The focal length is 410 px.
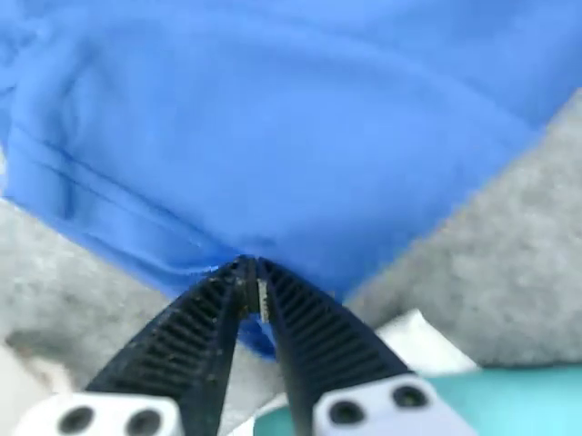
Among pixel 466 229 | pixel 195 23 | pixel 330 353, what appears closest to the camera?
pixel 330 353

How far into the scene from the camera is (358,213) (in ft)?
0.417

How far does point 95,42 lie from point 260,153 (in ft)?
0.180

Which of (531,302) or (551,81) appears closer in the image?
(551,81)

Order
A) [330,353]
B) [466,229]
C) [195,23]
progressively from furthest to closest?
[466,229]
[195,23]
[330,353]

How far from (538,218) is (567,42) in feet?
0.173

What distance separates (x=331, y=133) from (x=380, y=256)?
4.5cm

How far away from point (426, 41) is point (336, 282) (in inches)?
3.05

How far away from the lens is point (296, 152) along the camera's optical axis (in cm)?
12.2

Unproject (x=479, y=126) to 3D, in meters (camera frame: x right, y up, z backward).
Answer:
(0.055, 0.025, -0.118)

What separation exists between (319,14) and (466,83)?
0.144 feet

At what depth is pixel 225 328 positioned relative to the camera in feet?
0.338

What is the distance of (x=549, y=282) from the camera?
0.469 ft

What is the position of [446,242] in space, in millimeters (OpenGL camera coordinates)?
(53, -10, -137)

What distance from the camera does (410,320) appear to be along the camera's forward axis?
149 millimetres

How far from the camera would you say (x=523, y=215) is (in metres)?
0.132

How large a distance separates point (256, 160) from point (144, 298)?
0.222 ft

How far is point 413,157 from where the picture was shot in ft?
0.398

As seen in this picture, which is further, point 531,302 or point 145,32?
point 531,302

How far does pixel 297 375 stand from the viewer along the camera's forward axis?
0.087 metres

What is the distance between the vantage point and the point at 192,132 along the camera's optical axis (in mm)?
122

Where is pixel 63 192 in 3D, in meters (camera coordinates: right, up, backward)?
(-0.069, 0.006, -0.129)

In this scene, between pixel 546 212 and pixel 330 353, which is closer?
pixel 330 353
